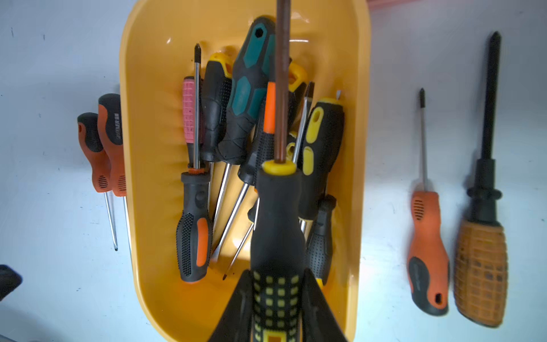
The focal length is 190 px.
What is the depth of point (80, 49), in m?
0.23
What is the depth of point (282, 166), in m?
0.07
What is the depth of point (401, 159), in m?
0.15
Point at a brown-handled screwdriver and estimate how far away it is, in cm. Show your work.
Pixel: (88, 132)
Endpoints: (84, 113), (116, 237)
Size in pixels = sqrt((116 - 84)^2 + (237 - 113)^2) = 128 px
Actual size ≈ 14.0 cm
Depth = focal length * actual size / size in pixels = 190 * 14.0 / 128 = 20.8 cm
